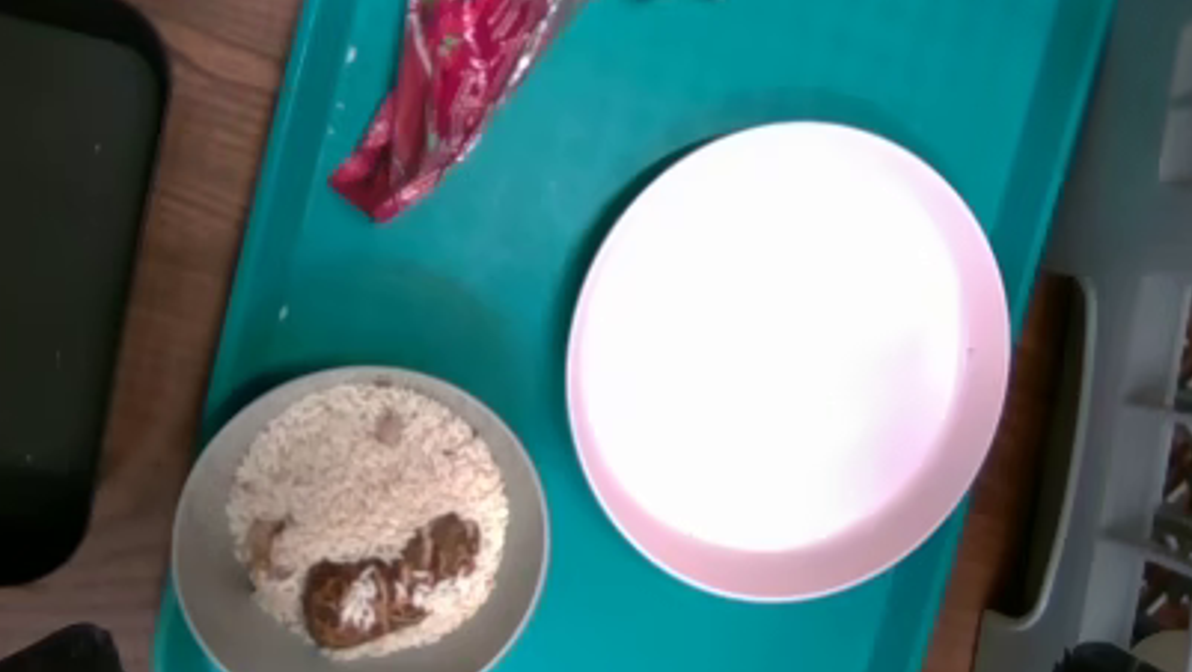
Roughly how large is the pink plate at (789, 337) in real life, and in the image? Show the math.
True span ≈ 18.9 cm
Edges: (789, 123), (789, 599)
Span in pixels = 599 − 123 = 476 px
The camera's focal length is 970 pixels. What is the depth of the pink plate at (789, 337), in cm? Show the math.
Depth = focal length × true span / span in pixels = 970 × 18.9 / 476 = 38.5 cm
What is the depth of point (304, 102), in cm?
32.8
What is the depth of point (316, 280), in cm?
34.5
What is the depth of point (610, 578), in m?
0.386
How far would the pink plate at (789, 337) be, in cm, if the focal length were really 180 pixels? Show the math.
Depth = focal length × true span / span in pixels = 180 × 18.9 / 476 = 7.1 cm
